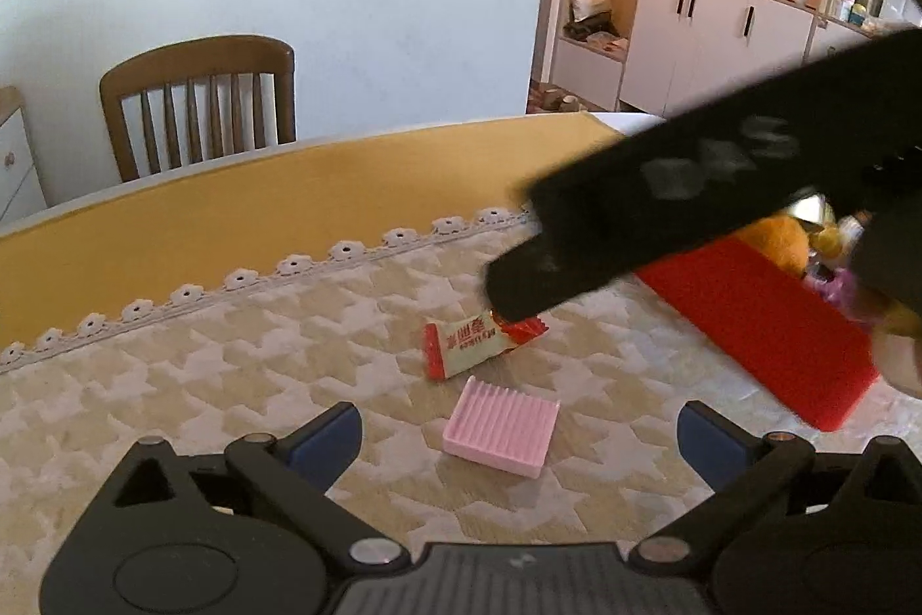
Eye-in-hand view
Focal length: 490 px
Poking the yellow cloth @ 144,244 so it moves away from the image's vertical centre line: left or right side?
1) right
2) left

1

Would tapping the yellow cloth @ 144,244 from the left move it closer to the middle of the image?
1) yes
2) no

1

